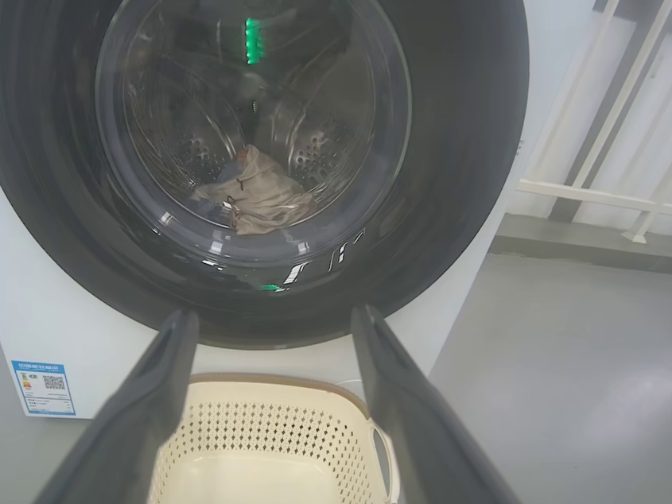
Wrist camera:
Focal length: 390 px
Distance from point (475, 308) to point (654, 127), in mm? 1128 millimeters
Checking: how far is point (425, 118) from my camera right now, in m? 0.38 meters
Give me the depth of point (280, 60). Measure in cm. 38 centimeters
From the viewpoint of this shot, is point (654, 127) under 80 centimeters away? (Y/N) N
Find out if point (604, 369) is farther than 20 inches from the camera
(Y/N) Y
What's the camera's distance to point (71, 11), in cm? 29 centimeters
